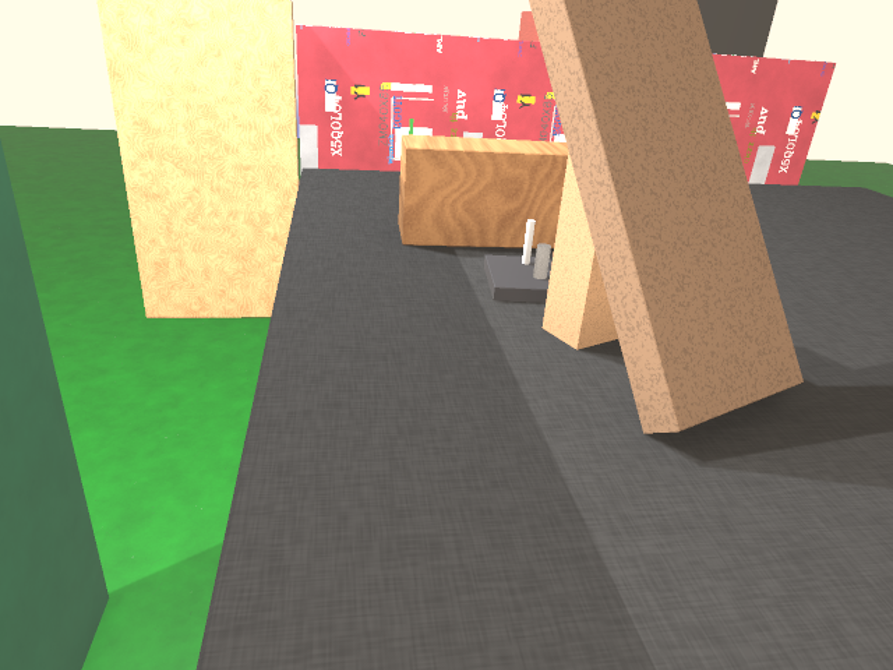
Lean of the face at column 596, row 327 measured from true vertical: 0 deg
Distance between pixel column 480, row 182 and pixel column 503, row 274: 4 in
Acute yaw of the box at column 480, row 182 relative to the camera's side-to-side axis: 7 deg
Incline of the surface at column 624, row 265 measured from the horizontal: 90 deg
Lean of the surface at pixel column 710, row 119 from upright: 34 deg
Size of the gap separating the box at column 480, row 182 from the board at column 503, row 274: 2 in
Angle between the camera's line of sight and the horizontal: 27 deg
